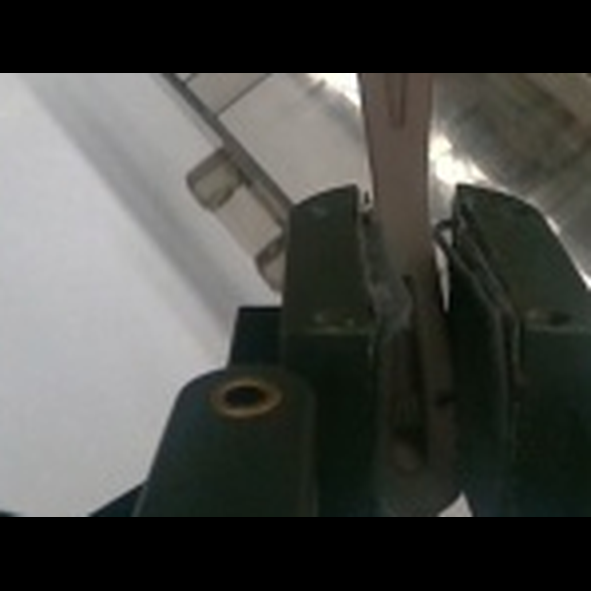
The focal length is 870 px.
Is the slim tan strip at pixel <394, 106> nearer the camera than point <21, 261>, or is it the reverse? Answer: the slim tan strip at pixel <394, 106>
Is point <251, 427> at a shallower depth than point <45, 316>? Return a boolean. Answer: true
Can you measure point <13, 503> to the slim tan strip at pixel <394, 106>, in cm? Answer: about 20 cm
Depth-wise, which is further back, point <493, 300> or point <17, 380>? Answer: point <17, 380>
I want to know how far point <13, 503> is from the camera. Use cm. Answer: about 26 cm
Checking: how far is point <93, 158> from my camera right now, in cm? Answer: about 29 cm
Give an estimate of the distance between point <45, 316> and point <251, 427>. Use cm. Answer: about 22 cm
